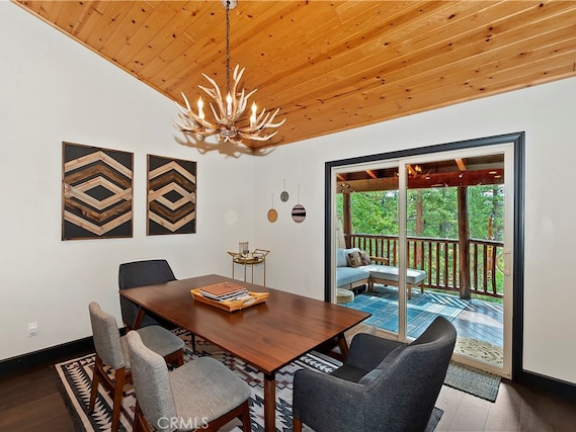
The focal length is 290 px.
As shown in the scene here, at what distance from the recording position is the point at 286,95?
302cm

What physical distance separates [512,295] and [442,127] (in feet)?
5.27

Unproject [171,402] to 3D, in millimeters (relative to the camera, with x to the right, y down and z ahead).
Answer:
(-485, 773, 1180)

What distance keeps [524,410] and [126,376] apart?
9.05 ft

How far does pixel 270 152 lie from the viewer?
4.35 meters

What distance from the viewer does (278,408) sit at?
6.68ft

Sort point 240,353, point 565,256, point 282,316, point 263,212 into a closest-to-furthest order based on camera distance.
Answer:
point 240,353, point 282,316, point 565,256, point 263,212

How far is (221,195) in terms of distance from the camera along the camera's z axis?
4114 mm

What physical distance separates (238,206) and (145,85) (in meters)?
1.96

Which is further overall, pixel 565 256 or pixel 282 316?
pixel 565 256

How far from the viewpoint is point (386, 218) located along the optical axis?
3.37 meters

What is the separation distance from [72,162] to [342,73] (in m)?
2.70

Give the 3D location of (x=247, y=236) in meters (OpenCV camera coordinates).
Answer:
(-0.64, 0.32, 4.49)

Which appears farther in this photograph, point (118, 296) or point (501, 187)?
point (118, 296)

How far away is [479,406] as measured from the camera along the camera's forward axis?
6.97 feet

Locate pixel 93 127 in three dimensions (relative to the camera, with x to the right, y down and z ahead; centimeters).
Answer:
(-200, -91, 291)

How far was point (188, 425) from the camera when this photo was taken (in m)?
1.24

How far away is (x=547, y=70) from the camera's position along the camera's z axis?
218cm

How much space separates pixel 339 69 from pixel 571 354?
2898 millimetres

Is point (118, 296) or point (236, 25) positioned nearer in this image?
point (236, 25)

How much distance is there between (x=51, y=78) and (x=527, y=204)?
173 inches

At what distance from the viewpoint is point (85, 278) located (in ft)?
9.47

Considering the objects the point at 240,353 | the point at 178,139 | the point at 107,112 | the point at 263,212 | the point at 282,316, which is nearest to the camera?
the point at 240,353
